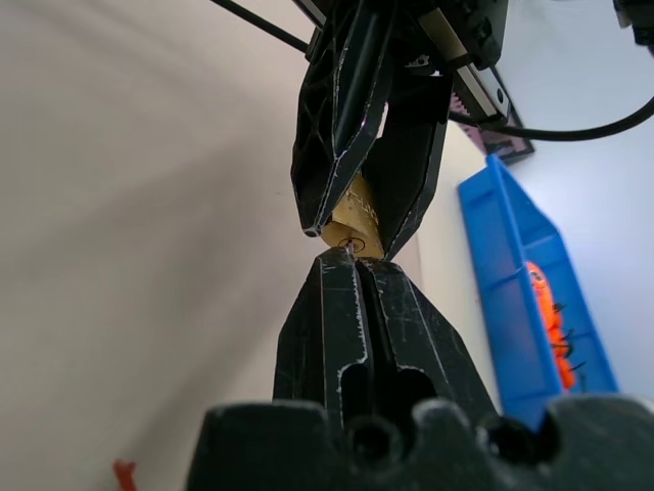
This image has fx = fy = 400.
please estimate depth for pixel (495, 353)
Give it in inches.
15.5
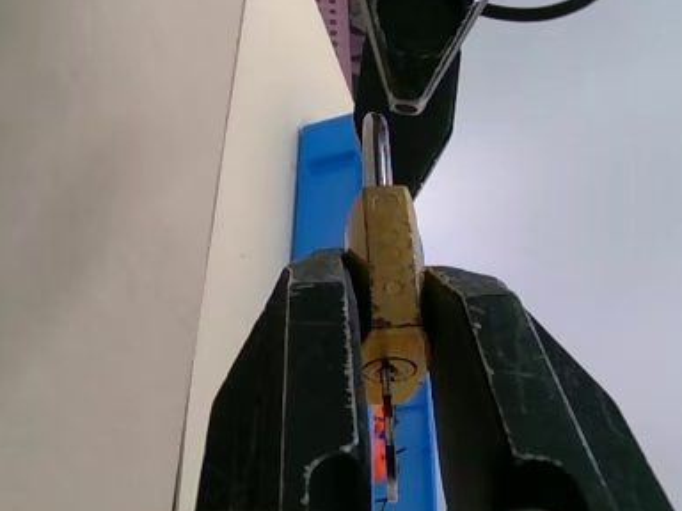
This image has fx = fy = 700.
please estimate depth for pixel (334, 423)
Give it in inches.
2.4
